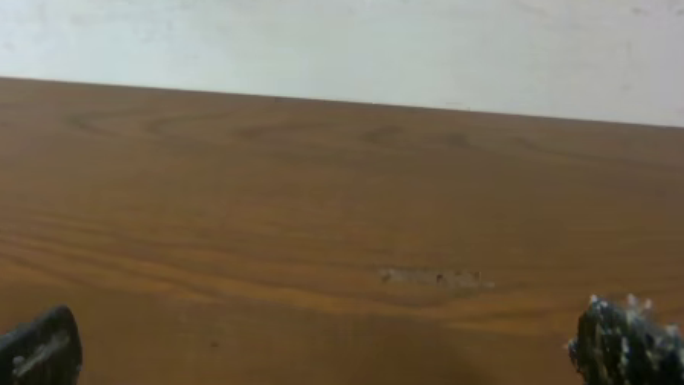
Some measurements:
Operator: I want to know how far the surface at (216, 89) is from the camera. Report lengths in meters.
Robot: Roughly 0.593 meters.
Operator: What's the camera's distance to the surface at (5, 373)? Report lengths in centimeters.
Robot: It's about 7.2 centimeters away.
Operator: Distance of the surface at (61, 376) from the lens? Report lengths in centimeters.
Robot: 8.4 centimeters or so.
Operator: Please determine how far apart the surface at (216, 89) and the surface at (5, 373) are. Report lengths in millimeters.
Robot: Around 552 millimeters.
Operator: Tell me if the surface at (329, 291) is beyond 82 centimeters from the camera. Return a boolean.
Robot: False
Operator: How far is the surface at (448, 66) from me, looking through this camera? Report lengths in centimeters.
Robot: The camera is 55.6 centimeters from the surface at (448, 66).
